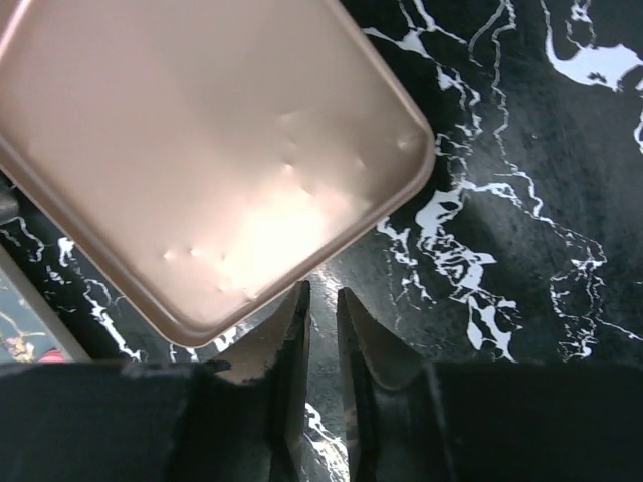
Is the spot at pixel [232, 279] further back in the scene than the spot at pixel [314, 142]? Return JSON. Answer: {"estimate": true}
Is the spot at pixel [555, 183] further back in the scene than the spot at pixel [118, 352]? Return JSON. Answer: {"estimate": false}
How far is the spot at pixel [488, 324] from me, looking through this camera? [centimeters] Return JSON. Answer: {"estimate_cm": 19.3}
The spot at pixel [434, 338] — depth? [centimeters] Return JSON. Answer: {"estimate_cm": 20.2}
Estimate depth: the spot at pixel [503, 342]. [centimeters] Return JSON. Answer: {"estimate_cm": 19.5}
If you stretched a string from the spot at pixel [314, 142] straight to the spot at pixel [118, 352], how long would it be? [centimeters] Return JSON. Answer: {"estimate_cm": 19.4}
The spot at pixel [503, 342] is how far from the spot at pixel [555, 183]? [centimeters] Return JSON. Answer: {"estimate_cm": 8.1}
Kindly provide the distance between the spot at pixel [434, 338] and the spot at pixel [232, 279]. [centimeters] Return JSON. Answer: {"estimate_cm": 11.2}
